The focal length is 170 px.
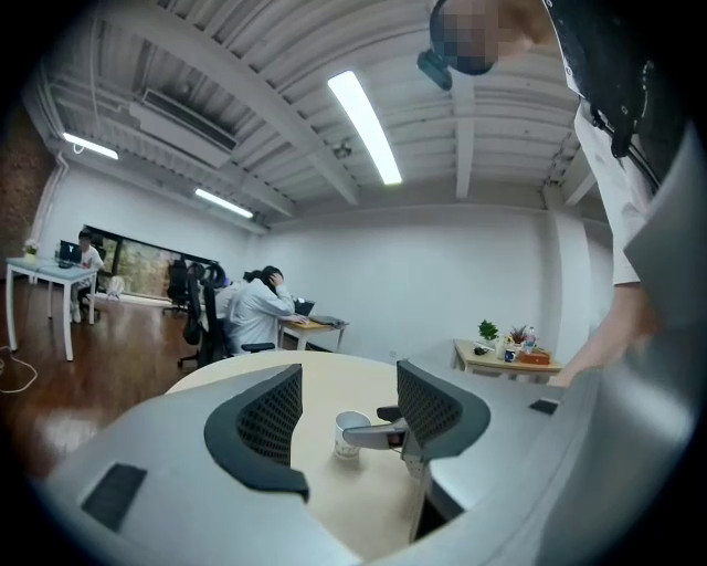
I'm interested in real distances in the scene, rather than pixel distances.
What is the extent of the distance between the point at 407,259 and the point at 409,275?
0.253 meters

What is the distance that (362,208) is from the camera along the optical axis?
275.1 cm

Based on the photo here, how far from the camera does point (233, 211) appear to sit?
3380 mm

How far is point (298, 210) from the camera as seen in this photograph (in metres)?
3.519

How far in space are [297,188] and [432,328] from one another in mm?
3415

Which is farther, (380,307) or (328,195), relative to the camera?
(328,195)

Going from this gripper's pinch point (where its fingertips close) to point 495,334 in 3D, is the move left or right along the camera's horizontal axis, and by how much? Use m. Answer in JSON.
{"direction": "right", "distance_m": 1.505}

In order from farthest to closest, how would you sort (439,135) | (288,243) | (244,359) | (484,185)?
(288,243)
(484,185)
(439,135)
(244,359)

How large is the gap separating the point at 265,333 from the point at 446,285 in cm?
220.2

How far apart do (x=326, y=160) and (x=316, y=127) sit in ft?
1.479

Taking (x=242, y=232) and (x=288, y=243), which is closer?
(x=288, y=243)

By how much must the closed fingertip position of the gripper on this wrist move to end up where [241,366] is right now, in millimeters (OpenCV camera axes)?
(-408, 269, 406)

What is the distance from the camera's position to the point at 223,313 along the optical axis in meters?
1.335

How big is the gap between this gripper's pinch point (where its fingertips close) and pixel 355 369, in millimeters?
735

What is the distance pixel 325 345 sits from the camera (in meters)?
2.841

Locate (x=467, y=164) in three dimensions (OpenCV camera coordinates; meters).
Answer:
(1.335, -1.304, 1.414)

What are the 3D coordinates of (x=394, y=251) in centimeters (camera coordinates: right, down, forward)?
(70.3, -43.7, 249.3)

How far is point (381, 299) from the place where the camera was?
2.487 metres

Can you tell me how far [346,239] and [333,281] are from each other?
2.587 feet

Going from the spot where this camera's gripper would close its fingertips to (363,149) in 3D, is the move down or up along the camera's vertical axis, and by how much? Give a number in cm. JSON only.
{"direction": "up", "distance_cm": 179.3}

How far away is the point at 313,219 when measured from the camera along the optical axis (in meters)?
3.399

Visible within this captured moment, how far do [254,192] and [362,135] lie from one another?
2510 millimetres

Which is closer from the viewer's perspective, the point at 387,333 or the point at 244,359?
the point at 244,359

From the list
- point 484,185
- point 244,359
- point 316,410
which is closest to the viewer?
point 316,410

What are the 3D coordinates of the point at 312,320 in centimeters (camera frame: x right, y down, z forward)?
(-39.7, 43.1, 173.2)

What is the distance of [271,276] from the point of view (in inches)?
50.52

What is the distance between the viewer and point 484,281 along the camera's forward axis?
73.35 inches
